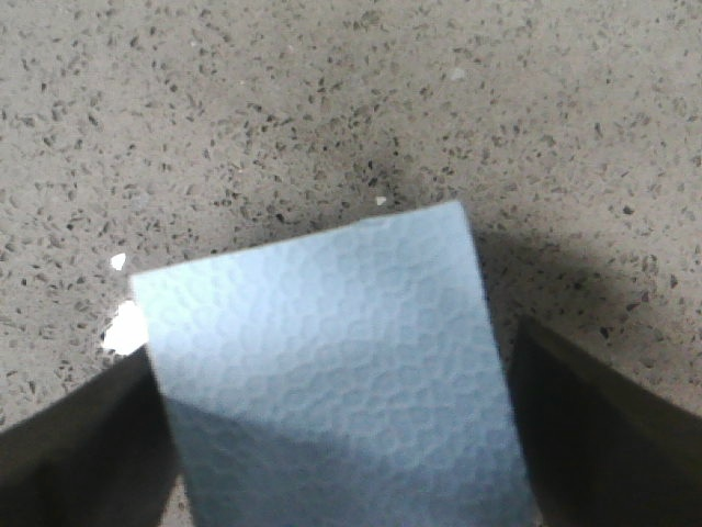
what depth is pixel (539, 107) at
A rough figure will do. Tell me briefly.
Close to 158 mm.
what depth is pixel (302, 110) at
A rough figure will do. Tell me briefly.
Close to 155 mm.
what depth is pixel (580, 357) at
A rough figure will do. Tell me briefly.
Close to 91 mm.
